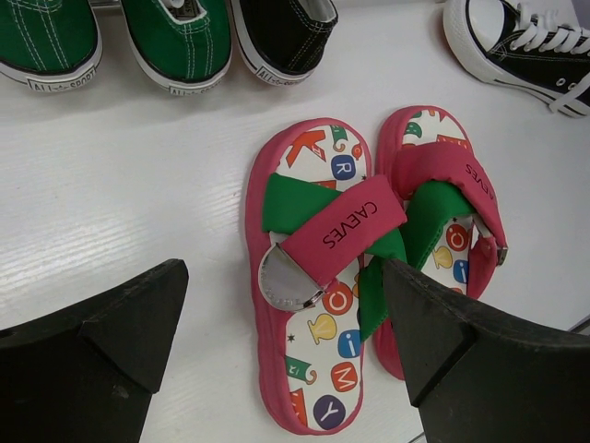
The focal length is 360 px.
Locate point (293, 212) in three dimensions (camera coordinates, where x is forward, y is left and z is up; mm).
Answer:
(262, 3, 10)

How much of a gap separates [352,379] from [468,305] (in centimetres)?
21.2

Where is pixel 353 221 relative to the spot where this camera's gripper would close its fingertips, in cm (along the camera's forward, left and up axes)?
(9.7, -4.4, 1.9)

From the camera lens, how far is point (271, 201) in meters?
0.27

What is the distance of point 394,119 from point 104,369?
31.9 cm

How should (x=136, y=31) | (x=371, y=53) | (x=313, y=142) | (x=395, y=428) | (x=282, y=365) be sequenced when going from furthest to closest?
1. (x=371, y=53)
2. (x=395, y=428)
3. (x=313, y=142)
4. (x=282, y=365)
5. (x=136, y=31)

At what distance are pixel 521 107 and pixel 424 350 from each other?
438 mm

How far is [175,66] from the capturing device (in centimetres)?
22.9

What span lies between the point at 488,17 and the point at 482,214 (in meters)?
0.23

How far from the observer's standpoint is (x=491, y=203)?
0.28 m

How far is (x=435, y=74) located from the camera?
1.270 feet

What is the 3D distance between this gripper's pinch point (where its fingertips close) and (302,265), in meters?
0.10

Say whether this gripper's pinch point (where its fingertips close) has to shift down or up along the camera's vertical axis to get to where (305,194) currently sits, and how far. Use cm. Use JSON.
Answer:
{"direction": "up", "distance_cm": 4.0}

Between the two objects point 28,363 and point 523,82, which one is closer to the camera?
point 28,363

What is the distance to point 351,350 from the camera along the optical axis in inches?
11.13

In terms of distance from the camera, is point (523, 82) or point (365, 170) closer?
point (365, 170)

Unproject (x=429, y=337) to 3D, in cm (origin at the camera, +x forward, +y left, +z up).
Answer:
(10.1, -3.7, -3.1)

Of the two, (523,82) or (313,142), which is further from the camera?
(523,82)

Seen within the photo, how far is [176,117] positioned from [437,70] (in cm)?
28.1

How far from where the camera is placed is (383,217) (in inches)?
9.91

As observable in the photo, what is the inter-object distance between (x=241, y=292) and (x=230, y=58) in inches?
6.97

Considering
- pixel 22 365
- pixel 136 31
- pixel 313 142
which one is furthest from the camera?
pixel 313 142

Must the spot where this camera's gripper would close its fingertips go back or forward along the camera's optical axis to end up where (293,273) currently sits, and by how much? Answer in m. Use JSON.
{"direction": "forward", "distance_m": 0.097}

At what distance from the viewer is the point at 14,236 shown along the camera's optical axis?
0.797ft

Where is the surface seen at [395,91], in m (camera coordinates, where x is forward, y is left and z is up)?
(0.367, -0.100, 0.138)

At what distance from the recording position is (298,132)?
11.45 inches

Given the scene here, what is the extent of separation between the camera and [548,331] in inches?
2.95
